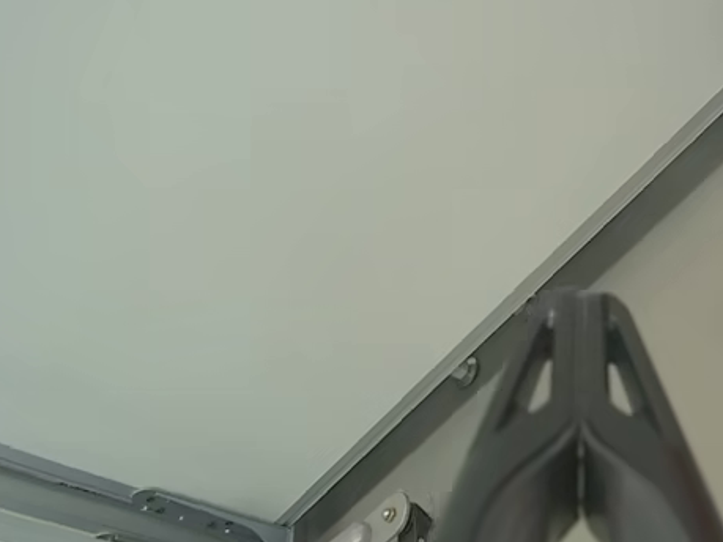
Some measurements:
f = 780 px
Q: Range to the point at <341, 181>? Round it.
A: Somewhere near 69 centimetres.
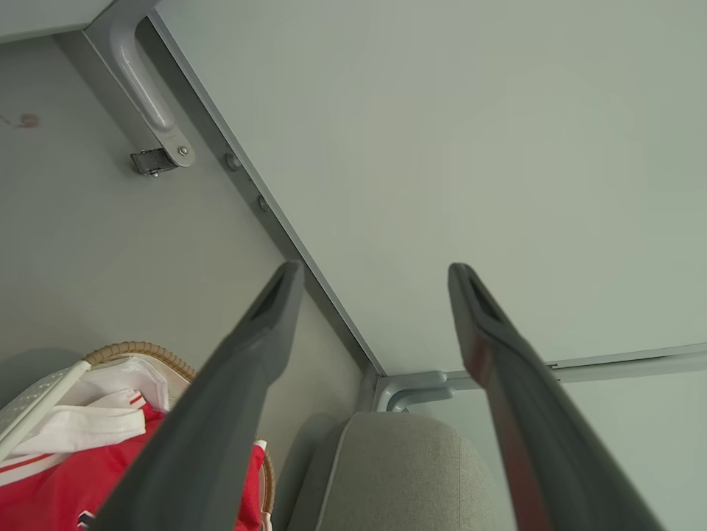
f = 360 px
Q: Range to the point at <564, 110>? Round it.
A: Somewhere near 48 centimetres.
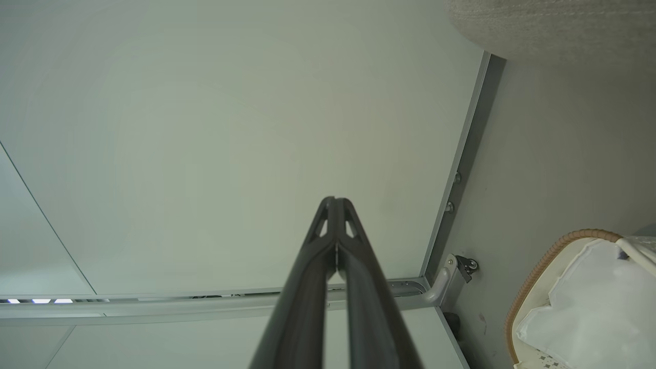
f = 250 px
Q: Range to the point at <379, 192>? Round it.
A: Somewhere near 73 centimetres.
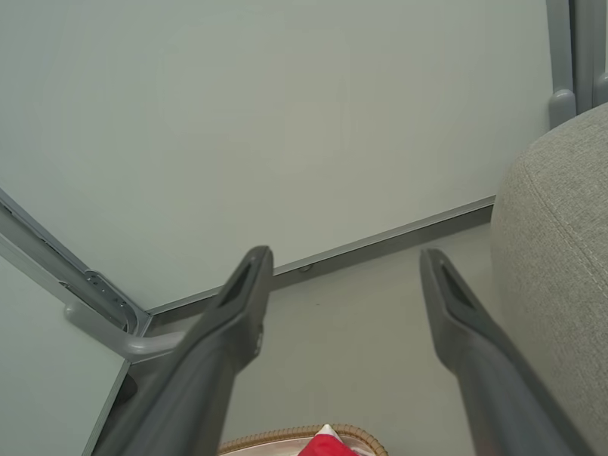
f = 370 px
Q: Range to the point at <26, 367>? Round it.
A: Somewhere near 62 centimetres.
